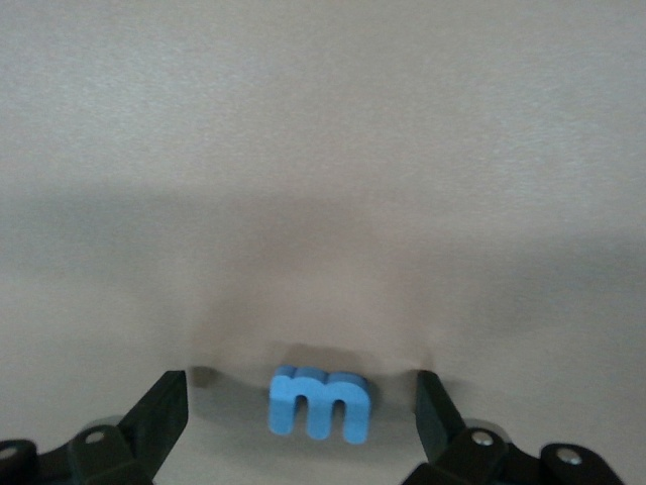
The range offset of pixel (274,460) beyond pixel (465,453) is 6 cm.
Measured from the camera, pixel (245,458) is 15 cm away.
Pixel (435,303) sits 14 cm from the camera.
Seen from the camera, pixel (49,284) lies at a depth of 15 cm.
